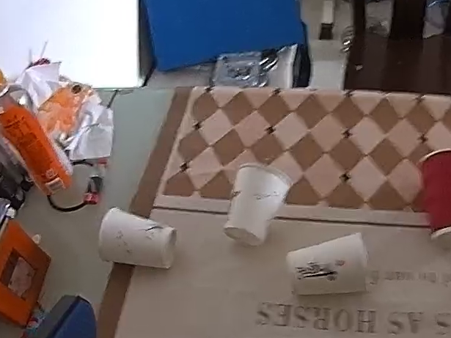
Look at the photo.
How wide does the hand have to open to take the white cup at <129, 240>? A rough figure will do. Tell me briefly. Something like 62 millimetres.
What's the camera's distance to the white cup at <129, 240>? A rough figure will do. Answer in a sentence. The camera is 554 millimetres from the white cup at <129, 240>.
